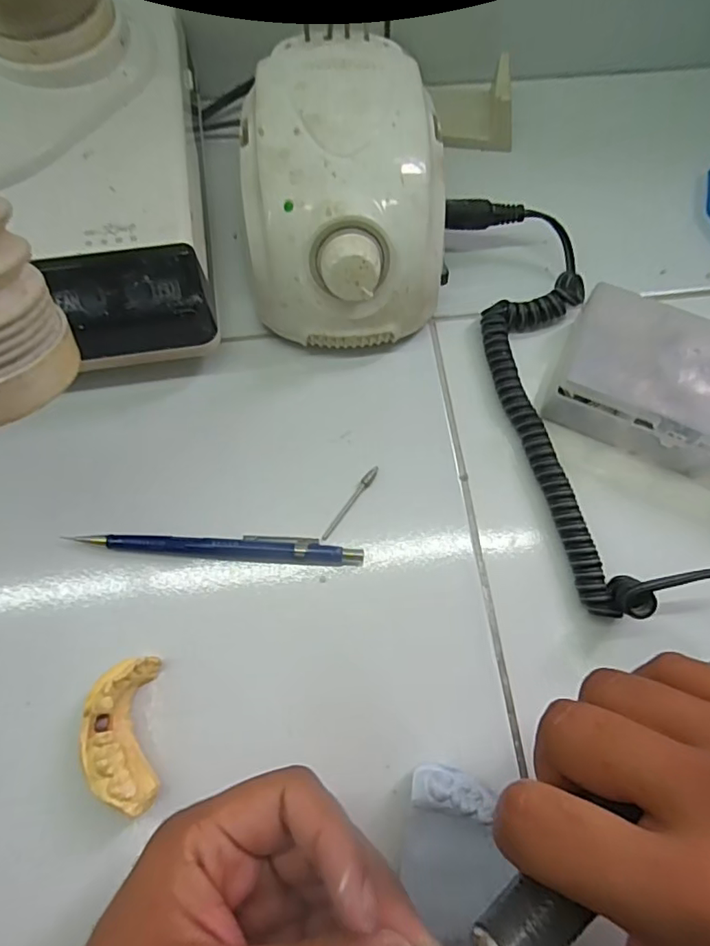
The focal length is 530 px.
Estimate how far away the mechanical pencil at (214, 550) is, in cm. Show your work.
Edge pixels: (67, 539), (363, 554)
Physical size parallel to the image plane ≈ 14.3 cm
Apparent size = √((363 − 67)² + (554 − 539)²) = 296 px
Distance from the camera = focal length × physical size / apparent size = 530 × 14.3 / 296 = 25.6 cm
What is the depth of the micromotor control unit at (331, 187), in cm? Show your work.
Edge pixels: (331, 25), (351, 349)
Physical size parallel to the image plane ≈ 17.0 cm
Apparent size = √((351 − 331)² + (349 − 25)²) = 325 px
Distance from the camera = focal length × physical size / apparent size = 530 × 17.0 / 325 = 27.7 cm
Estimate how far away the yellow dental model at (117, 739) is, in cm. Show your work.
Edge pixels: (134, 657), (130, 817)
Physical size parallel to the image plane ≈ 6.6 cm
Apparent size = √((134 − 130)² + (817 − 657)²) = 160 px
Distance from the camera = focal length × physical size / apparent size = 530 × 6.6 / 160 = 21.9 cm
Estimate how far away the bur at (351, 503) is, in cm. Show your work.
Edge pixels: (378, 467), (320, 539)
Physical size parallel to the image plane ≈ 4.6 cm
Apparent size = √((378 − 320)² + (539 − 467)²) = 92 px
Distance from the camera = focal length × physical size / apparent size = 530 × 4.6 / 92 = 26.5 cm
